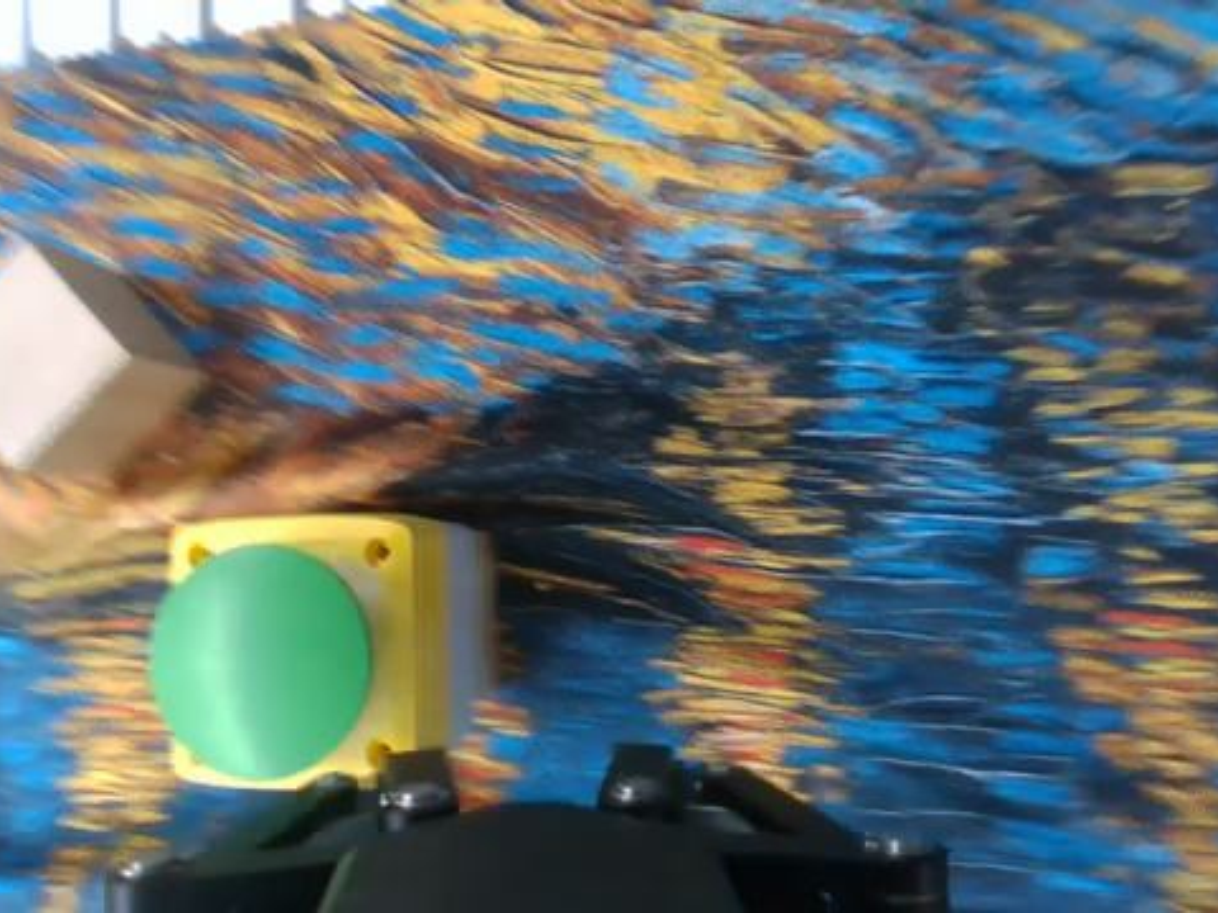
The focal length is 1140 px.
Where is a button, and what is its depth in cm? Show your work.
Location: (260, 653)
Edge pixels: (225, 554), (296, 769)
Size in pixels = √((296 − 225)² + (769 − 554)²) = 226 px
Actual size ≈ 5.8 cm
Depth = focal length × actual size / size in pixels = 1140 × 5.8 / 226 = 29.3 cm
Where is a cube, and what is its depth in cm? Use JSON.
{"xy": [52, 361], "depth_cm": 40.3}
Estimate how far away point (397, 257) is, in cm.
44.4
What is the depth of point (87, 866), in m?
0.456
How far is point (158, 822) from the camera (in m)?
0.451
